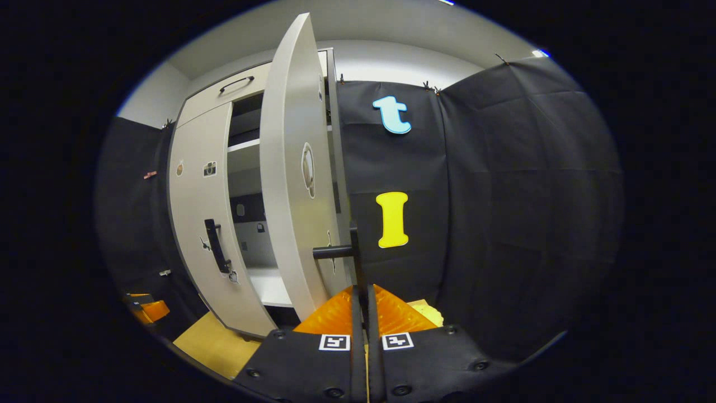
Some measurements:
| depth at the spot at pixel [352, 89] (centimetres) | 63.4 |
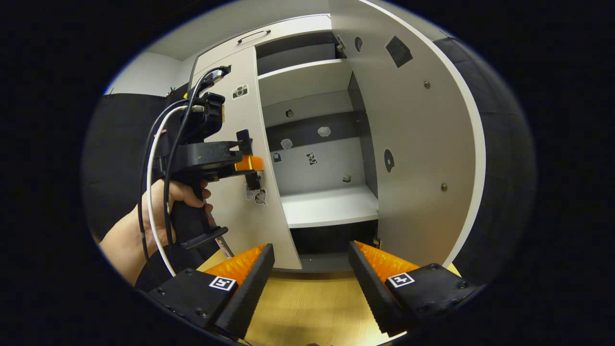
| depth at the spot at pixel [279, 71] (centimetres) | 31.3 |
